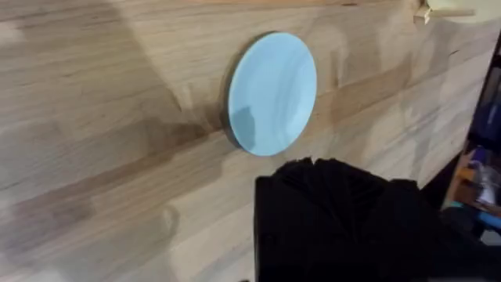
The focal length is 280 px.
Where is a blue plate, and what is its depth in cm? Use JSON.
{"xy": [272, 92], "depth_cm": 26.8}
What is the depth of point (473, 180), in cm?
192.1
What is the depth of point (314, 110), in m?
0.33
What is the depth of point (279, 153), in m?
0.31
